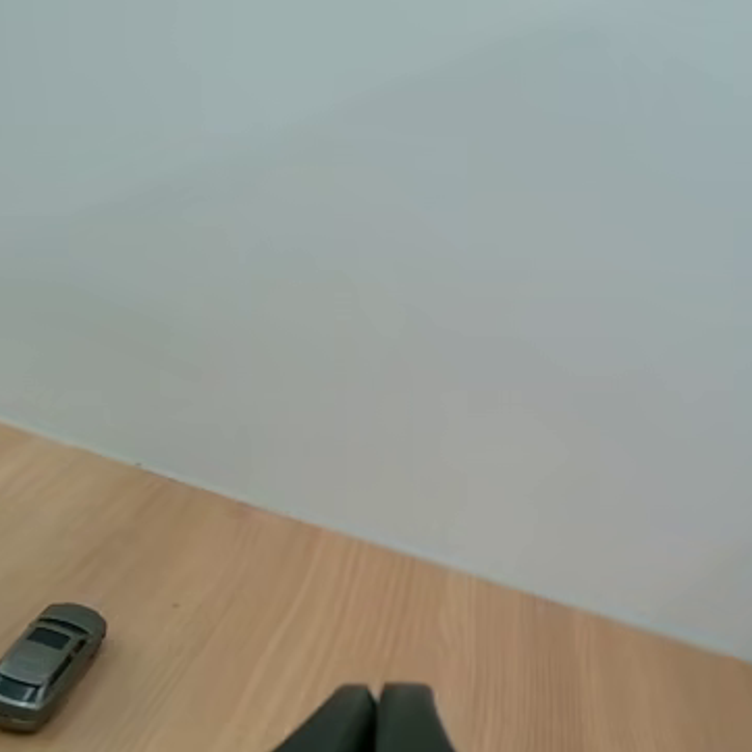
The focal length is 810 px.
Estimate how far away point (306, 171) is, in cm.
41.8
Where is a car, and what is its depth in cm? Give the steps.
Location: (21, 692)
Endpoints: (13, 645), (70, 690)
Apparent size = sqrt((70 - 13)**2 + (690 - 645)**2) = 73 px
Real size ~ 2.7 cm
Depth = focal length * real size / apparent size = 810 * 2.7 / 73 = 30.0 cm
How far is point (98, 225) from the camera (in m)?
0.436
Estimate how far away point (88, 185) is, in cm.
42.7
